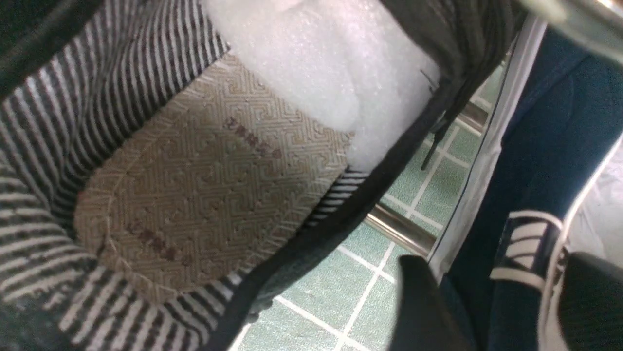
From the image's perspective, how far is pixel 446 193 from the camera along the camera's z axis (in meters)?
0.259

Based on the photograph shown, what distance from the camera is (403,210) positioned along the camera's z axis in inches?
9.99

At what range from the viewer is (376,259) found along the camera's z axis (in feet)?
0.808

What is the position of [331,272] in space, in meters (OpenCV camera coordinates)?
(0.006, 0.048, 0.241)

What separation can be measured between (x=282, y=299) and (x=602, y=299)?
169 millimetres

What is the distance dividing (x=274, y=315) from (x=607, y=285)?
172 mm

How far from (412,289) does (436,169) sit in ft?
0.577

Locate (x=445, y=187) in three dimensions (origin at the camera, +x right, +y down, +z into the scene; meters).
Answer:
(0.073, 0.003, 0.259)

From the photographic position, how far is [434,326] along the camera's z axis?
8.4 centimetres

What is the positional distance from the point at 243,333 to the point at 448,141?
15.9 cm

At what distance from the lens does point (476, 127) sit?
0.872ft

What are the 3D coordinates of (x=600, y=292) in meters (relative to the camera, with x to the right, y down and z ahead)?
(0.057, 0.022, 0.091)

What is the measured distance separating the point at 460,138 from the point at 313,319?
0.136m

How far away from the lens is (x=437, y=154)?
0.859 feet

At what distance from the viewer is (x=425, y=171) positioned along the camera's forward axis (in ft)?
0.850

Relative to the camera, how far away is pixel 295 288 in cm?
23.7

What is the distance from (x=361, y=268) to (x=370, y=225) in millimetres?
24

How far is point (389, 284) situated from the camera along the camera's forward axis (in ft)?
0.806
